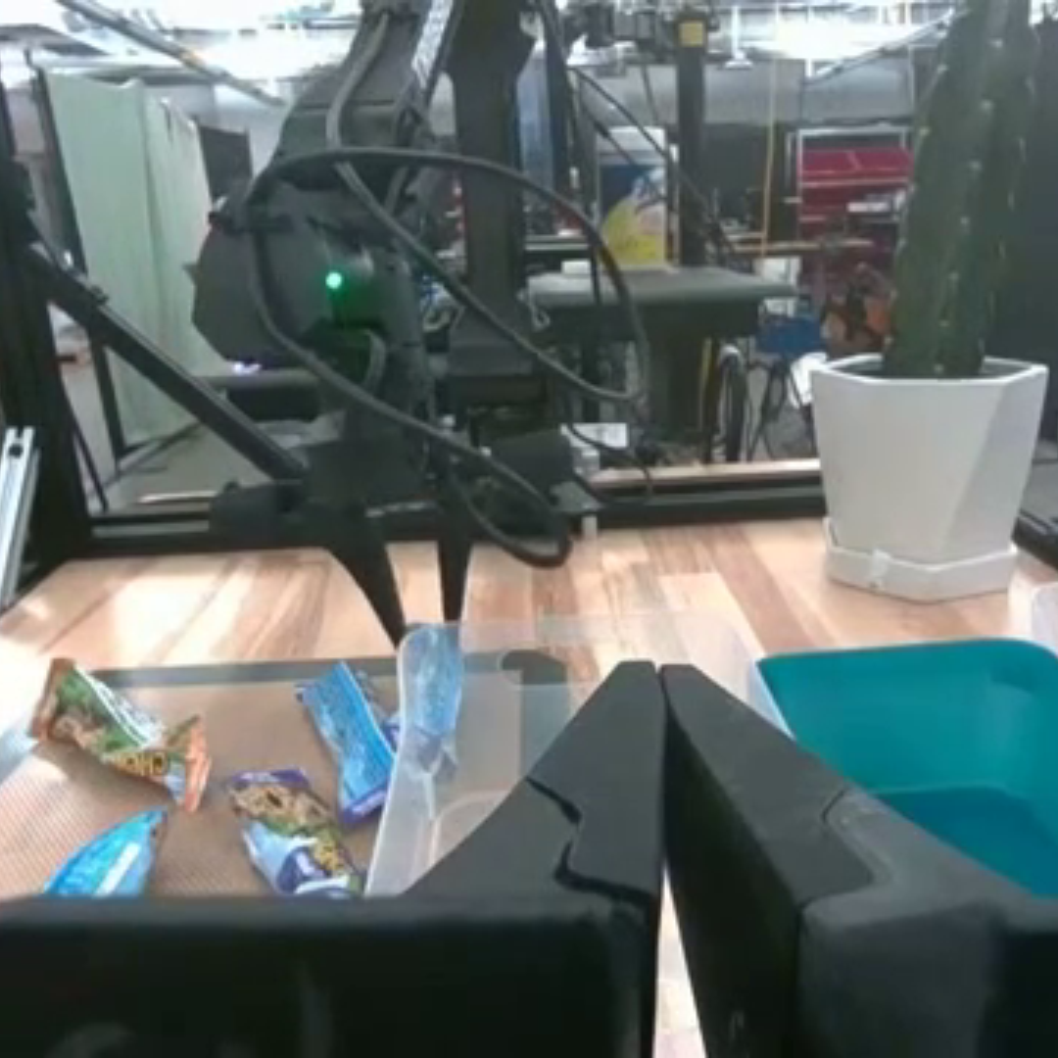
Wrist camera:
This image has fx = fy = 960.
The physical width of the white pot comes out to 125 mm.
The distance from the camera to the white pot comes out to 588 mm.
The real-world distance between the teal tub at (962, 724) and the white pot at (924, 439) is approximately 235 mm.
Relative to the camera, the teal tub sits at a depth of 406 mm.
